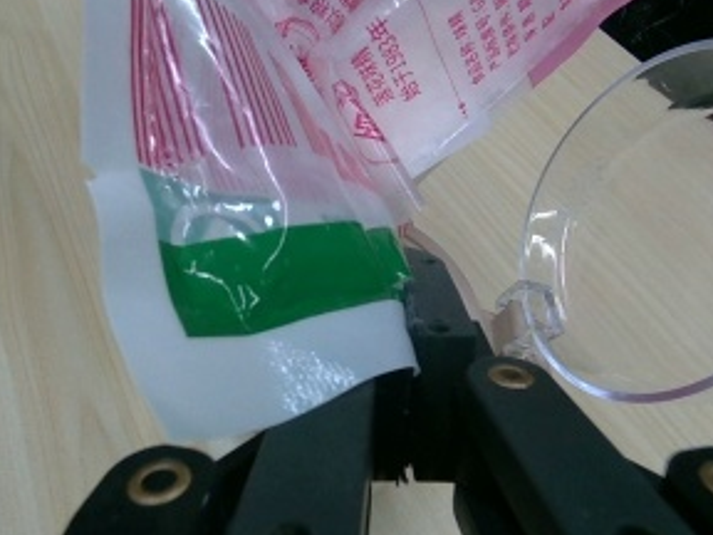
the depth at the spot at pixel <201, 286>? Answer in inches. It's about 3.0 in away.
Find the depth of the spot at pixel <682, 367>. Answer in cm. Its depth is about 28.8 cm.
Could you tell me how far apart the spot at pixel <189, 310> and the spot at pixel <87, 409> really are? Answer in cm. They're about 16.2 cm apart.
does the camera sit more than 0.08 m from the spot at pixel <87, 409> Yes.
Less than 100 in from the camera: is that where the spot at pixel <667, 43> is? Yes.
